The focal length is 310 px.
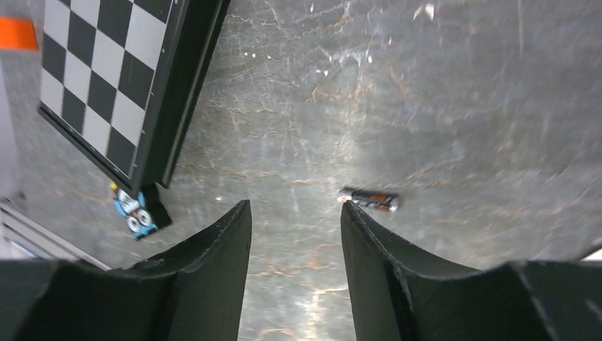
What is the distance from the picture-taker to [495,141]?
0.585 feet

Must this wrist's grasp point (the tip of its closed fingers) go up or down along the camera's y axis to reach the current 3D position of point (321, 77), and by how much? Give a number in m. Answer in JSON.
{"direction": "up", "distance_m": 0.083}

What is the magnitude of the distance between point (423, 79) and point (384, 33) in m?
0.038

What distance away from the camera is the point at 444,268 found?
70 mm

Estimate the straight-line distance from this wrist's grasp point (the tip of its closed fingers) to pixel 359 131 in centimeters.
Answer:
8.8

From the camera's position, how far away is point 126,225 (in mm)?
364

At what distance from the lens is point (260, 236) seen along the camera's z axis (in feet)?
0.905

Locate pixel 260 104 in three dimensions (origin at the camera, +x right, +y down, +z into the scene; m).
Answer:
(-0.031, -0.053, 0.242)

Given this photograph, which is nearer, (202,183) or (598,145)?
(598,145)

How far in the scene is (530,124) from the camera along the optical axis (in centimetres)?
16.9

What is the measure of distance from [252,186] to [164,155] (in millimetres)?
91

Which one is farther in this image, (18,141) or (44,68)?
(18,141)

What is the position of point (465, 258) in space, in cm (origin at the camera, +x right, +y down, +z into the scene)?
(11.0, 5.8, 20.2)

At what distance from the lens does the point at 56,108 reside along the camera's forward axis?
303 millimetres

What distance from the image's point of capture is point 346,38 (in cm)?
20.1

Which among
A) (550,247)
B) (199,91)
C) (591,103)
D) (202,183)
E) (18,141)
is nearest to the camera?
(591,103)

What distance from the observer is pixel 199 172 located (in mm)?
289

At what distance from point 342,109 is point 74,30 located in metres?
0.242

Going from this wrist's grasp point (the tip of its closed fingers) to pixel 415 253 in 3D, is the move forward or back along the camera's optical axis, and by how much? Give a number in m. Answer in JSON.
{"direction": "back", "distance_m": 0.066}

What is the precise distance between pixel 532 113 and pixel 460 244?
0.090 meters

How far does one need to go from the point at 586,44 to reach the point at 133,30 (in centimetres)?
28.3

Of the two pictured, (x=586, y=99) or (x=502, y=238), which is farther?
(x=502, y=238)

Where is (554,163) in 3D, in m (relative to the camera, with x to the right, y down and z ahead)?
(0.142, -0.004, 0.168)

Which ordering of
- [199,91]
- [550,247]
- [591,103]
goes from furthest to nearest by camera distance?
[199,91], [550,247], [591,103]

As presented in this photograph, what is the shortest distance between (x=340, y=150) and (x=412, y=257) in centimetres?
14.7

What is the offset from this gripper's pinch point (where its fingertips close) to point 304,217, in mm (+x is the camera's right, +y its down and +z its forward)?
(6, 21, 100)

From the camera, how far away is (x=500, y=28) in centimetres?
16.4
